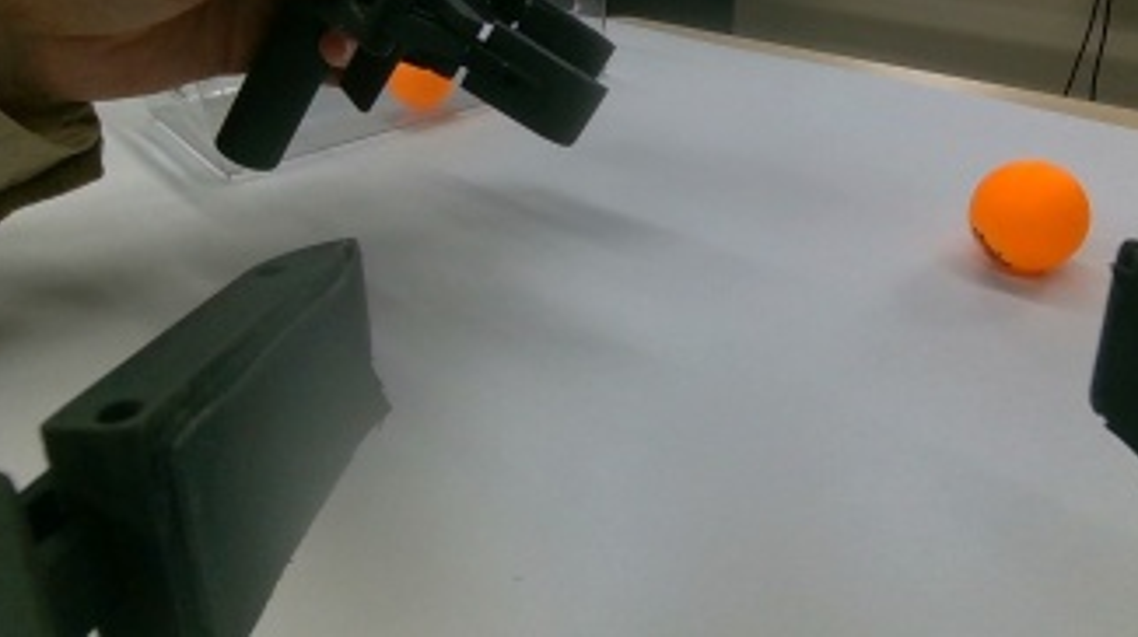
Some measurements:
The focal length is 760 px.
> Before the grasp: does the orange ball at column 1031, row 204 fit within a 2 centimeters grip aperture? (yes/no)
no
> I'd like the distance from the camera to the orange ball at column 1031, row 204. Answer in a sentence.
Seen from the camera, the orange ball at column 1031, row 204 lies at a depth of 25.9 centimeters.
